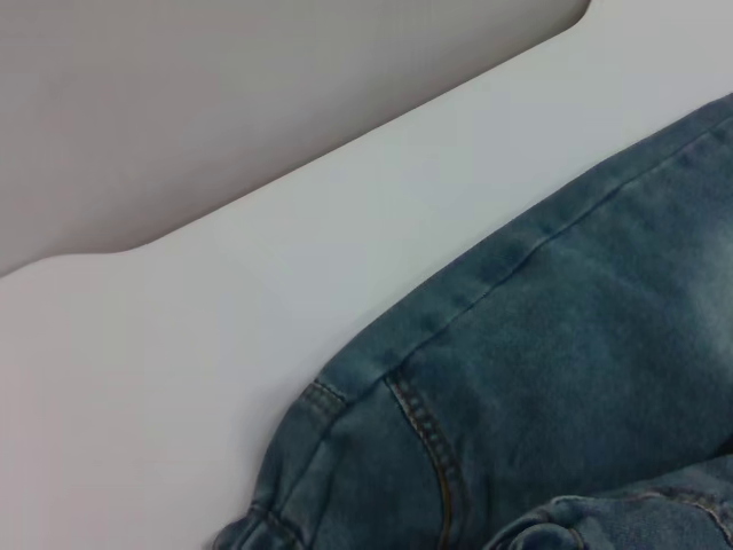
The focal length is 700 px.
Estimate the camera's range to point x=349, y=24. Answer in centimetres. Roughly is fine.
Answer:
Looks like 38 cm.
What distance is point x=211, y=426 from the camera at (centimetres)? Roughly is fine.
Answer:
I'd estimate 32 cm.
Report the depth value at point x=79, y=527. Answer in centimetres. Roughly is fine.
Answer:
It's 30 cm away.
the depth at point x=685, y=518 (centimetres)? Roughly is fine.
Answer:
Estimated at 24 cm.
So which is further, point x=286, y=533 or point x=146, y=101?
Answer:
That's point x=146, y=101.
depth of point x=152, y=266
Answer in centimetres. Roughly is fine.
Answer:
Maybe 37 cm.
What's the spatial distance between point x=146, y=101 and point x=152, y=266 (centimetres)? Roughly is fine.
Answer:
approx 9 cm
